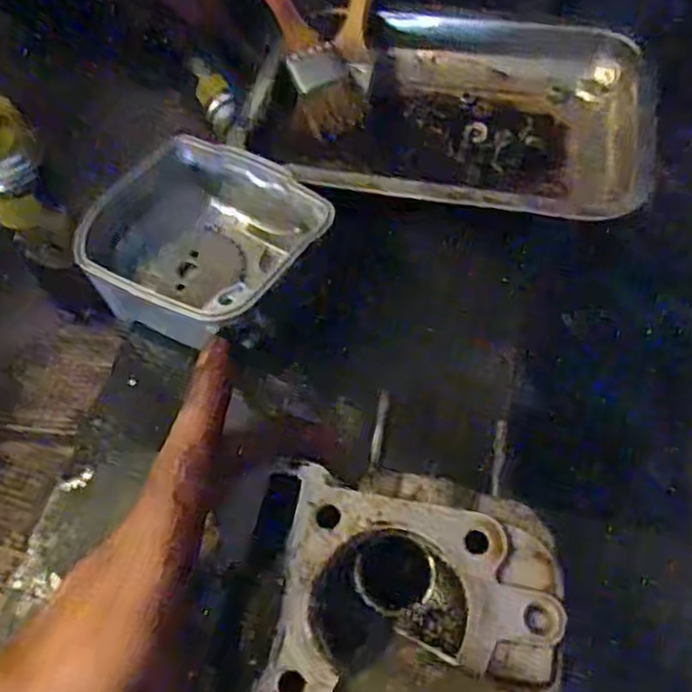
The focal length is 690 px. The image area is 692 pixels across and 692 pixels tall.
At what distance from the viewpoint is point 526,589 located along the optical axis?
21.9 cm

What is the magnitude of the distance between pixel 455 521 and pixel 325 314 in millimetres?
157

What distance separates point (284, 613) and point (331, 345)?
165 mm

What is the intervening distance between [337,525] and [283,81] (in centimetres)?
32.8

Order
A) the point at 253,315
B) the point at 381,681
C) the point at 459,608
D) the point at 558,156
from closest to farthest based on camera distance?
the point at 381,681 < the point at 459,608 < the point at 253,315 < the point at 558,156

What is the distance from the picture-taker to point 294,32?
46.9 centimetres

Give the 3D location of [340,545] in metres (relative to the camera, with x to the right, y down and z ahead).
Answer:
(-0.002, 0.066, 0.228)

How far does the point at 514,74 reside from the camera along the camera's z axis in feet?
1.61

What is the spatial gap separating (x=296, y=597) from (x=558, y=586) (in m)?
0.08

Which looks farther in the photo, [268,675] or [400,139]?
[400,139]

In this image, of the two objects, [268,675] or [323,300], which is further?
[323,300]

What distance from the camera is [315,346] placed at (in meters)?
0.36

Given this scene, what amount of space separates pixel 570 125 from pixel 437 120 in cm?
9.1

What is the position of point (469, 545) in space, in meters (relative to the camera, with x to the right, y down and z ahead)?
(0.041, 0.066, 0.227)

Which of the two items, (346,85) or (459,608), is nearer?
(459,608)

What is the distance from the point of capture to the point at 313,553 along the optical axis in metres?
0.23

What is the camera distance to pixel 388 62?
506 mm

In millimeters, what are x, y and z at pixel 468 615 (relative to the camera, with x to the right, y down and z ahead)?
(38, 84, 215)

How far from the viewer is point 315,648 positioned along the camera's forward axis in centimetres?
21.4

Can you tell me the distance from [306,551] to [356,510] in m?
0.02

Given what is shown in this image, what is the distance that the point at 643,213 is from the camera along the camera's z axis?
14.43 inches

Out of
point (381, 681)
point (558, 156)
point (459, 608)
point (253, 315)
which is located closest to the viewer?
point (381, 681)

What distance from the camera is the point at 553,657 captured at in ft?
0.69
